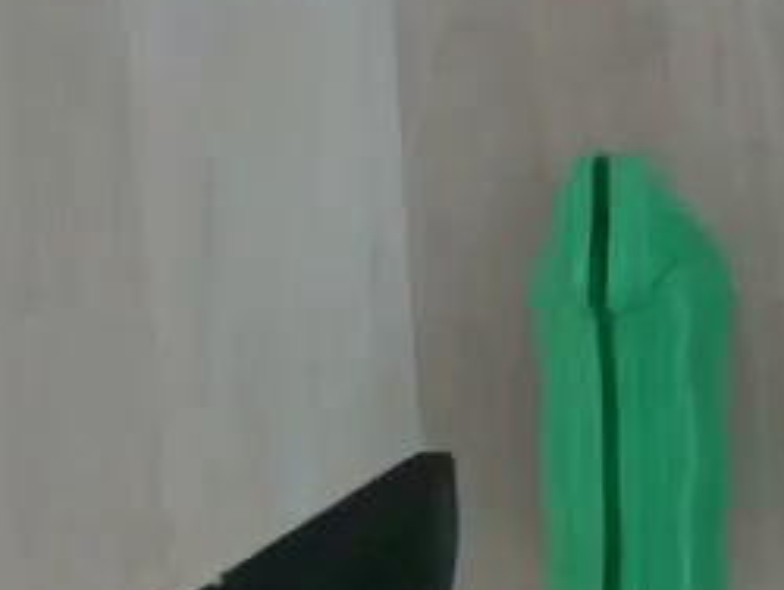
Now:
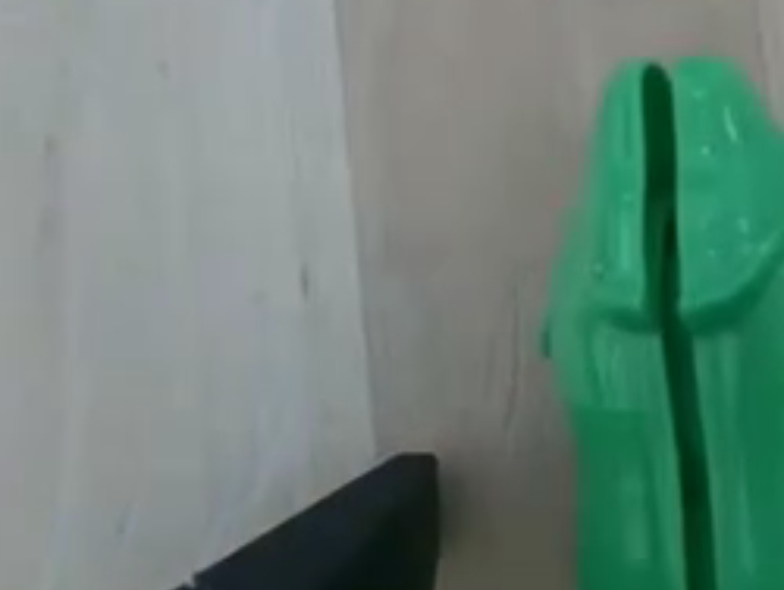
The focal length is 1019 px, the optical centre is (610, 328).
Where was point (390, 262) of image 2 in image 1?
[430, 237]
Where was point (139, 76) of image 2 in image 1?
[271, 108]
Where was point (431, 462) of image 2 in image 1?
on the gripper
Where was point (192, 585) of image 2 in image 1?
on the gripper
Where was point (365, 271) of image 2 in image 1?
[414, 242]
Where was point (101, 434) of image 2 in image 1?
[243, 335]
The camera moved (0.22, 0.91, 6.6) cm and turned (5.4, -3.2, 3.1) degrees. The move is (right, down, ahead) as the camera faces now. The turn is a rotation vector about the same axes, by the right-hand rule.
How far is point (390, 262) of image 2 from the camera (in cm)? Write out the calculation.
Match in image 1: (430, 237)
Lens distortion: small
Corrected for the turn = (430, 237) rotated by (-5.4, 3.2, -3.1) degrees = (487, 342)
Parallax in x = 487 - 390 = 97 px
Pixels from centre = 487 - 610 = -123 px
Depth = (focal length × move right - pixels from centre × move ahead) / parallax = (1019 × 0.22 - (-123) × 6.6) / 97 = (224.18 - (-811.8)) / 97 = 1035.98 / 97 = 10.7 cm
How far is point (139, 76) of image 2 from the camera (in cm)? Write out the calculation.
Match in image 1: (271, 108)
Lens distortion: small
Corrected for the turn = (271, 108) rotated by (-5.4, 3.2, -3.1) degrees = (329, 226)
Parallax in x = 329 - 139 = 190 px
Pixels from centre = 329 - 610 = -281 px
Depth = (focal length × move right - pixels from centre × move ahead) / parallax = (1019 × 0.22 - (-281) × 6.6) / 190 = (224.18 - (-1854.6)) / 190 = 2078.78 / 190 = 10.9 cm
